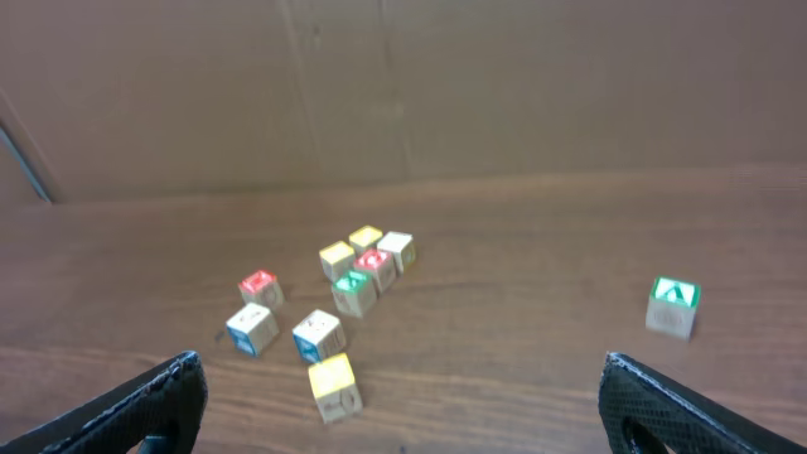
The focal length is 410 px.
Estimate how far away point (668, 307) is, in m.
0.301
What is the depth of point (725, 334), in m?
0.302
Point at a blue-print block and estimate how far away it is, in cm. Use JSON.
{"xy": [309, 353], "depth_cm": 33.9}
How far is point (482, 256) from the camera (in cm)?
44.1
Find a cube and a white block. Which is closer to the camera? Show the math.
Cube: pixel (337, 397), depth ≈ 28.5 cm
White block: pixel (254, 329), depth ≈ 35.6 cm
Comparison: 28.5 < 35.6
Closer: cube
